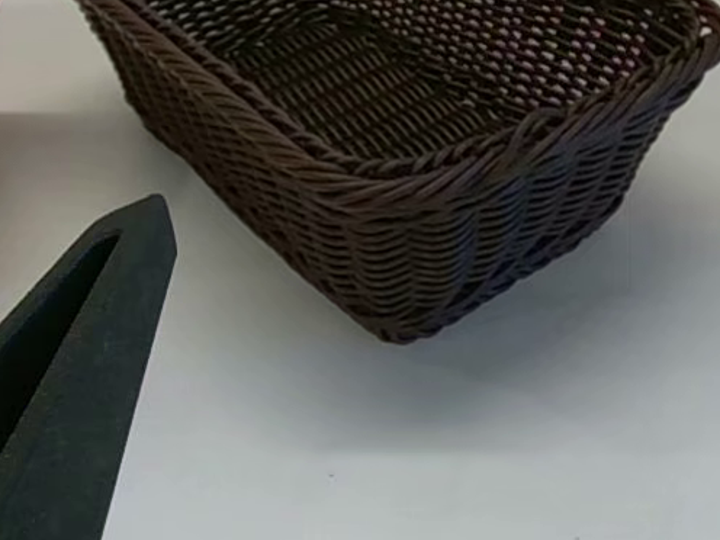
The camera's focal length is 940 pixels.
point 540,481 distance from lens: 32.9 cm.
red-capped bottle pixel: No red-capped bottle visible.
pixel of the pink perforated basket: Pink perforated basket not visible.
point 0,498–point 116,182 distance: 42.8 cm.
